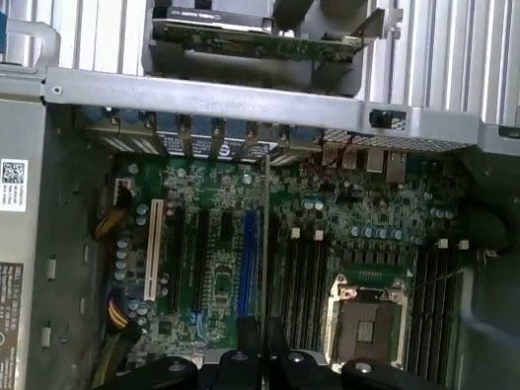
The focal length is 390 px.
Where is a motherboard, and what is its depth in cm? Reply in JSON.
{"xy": [349, 220], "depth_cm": 35.5}
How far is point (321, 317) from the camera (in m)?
0.350
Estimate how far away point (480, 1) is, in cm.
38.9
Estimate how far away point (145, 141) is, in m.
0.263
